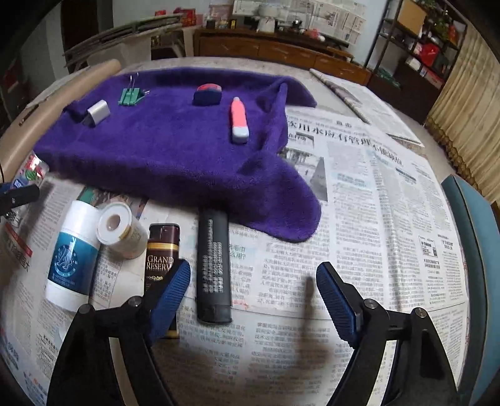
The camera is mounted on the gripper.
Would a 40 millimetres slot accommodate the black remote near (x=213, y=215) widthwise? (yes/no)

Yes.

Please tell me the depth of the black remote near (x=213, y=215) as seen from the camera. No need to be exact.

127 millimetres.

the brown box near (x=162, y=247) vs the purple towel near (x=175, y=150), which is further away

The purple towel.

